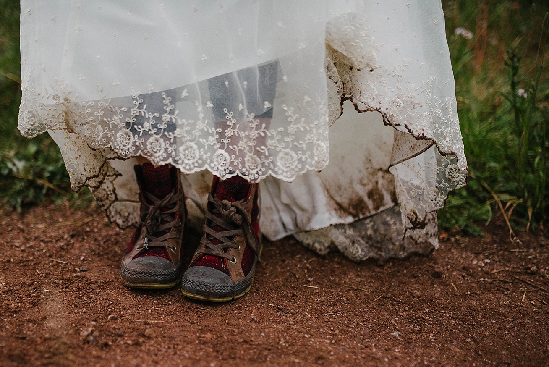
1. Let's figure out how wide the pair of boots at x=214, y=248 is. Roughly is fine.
190 mm
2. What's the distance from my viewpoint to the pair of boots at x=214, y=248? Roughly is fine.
701 mm
